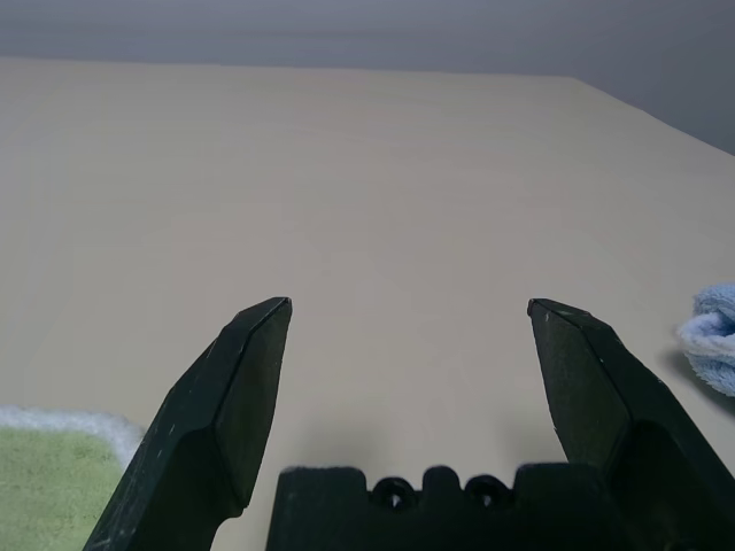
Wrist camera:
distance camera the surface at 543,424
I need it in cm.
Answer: 18.5 centimetres or so.
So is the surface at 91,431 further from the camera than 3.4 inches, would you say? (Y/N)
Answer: Y.
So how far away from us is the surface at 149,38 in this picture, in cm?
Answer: 74.2 centimetres, roughly.
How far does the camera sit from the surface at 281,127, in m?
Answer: The camera is 0.510 metres from the surface at 281,127.
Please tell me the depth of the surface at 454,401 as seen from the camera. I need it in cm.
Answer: The camera is 19.3 centimetres from the surface at 454,401.
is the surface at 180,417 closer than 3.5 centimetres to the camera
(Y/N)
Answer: N.
